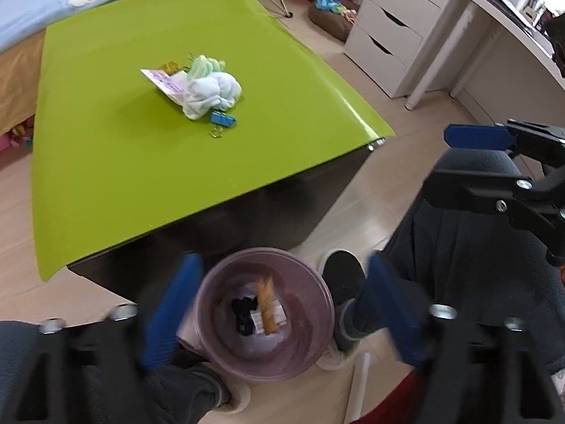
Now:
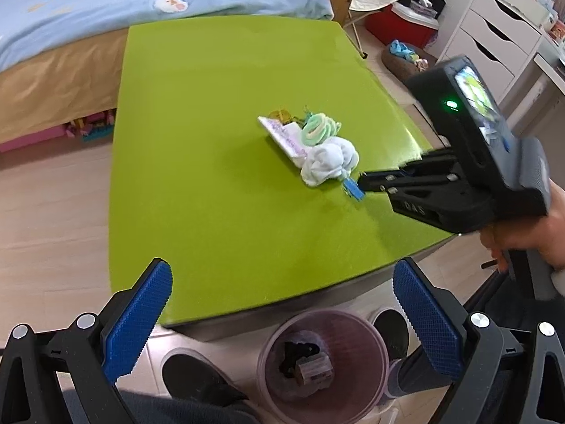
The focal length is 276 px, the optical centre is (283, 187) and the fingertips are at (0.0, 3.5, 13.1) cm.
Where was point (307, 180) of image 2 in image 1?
[189, 114]
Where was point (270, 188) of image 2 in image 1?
[158, 130]
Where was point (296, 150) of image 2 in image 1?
[175, 90]
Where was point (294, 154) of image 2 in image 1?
[172, 93]
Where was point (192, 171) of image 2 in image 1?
[90, 132]
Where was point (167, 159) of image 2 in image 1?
[71, 128]
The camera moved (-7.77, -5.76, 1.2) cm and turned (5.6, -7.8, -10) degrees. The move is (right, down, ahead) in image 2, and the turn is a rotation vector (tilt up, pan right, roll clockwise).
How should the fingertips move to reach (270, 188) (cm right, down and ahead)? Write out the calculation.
Match in image 1: (158, 130)
Lens distortion: too large to triangulate
Depth ≈ 29.1 cm
Right of the camera = (x − centre x) × depth ÷ focal length = (270 − 283) × 29.1 ÷ 276 = -1.4 cm
Down from the camera = (y − centre y) × depth ÷ focal length = (188 − 187) × 29.1 ÷ 276 = 0.1 cm
Offset = (right, down, depth) − fingertips = (-1.4, 0.1, 29.1) − (0.0, 3.5, 13.1) = (-1.4, -3.4, 16.0) cm
Between the fingers? no
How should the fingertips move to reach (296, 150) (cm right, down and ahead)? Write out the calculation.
Match in image 1: (175, 90)
Lens distortion: too large to triangulate
Depth ≈ 28.9 cm
Right of the camera = (x − centre x) × depth ÷ focal length = (296 − 283) × 28.9 ÷ 276 = 1.4 cm
Down from the camera = (y − centre y) × depth ÷ focal length = (150 − 187) × 28.9 ÷ 276 = -3.9 cm
Offset = (right, down, depth) − fingertips = (1.4, -3.9, 28.9) − (0.0, 3.5, 13.1) = (1.4, -7.4, 15.8) cm
Between the fingers? no
